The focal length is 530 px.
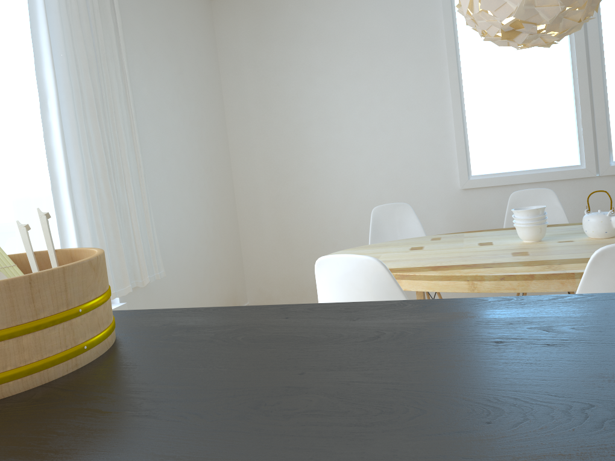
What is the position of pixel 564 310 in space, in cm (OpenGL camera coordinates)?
(35, -11, -72)

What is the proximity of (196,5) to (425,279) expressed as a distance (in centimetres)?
320

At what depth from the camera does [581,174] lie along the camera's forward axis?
377 centimetres

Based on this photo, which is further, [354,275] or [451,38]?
[451,38]

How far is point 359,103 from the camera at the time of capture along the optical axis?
13.8 ft

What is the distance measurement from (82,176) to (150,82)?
42.4 inches

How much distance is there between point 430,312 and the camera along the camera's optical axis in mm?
785

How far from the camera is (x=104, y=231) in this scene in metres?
2.81

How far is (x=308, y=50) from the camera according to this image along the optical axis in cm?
426

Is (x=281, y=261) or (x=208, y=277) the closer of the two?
(x=208, y=277)

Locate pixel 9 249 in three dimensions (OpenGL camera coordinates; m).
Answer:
(-1.38, -0.09, -2.49)

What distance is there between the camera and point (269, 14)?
4311 mm

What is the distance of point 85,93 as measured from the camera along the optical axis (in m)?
2.77

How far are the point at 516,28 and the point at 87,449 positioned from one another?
220 centimetres

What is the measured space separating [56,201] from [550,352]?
99.6 inches

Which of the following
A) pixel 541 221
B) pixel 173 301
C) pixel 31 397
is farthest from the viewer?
pixel 173 301

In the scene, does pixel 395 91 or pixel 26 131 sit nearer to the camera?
pixel 26 131

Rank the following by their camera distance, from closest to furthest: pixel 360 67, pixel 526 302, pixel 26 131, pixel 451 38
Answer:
pixel 526 302, pixel 26 131, pixel 451 38, pixel 360 67

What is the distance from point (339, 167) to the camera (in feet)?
14.2

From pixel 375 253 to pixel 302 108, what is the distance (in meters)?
2.05

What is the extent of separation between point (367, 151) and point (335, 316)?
139 inches

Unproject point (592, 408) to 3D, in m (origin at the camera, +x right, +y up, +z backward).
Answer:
(0.24, -0.15, -0.46)

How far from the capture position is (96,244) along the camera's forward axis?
9.04 ft
